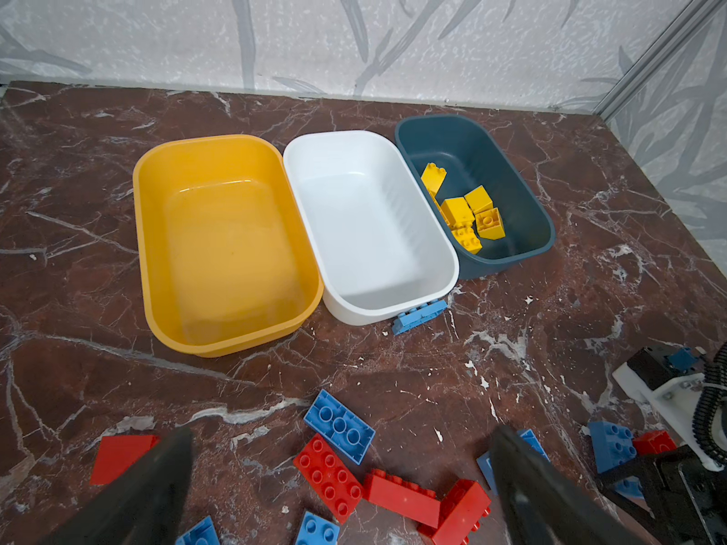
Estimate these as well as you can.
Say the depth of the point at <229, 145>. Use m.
0.370 m from the camera.

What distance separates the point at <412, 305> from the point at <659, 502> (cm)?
I'd say 24.8 cm.

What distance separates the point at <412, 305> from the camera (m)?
0.317 m, roughly.

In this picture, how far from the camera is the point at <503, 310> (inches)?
16.8 in or so.

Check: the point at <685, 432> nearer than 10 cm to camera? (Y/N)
N

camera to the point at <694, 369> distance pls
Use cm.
Around 28.9 cm.

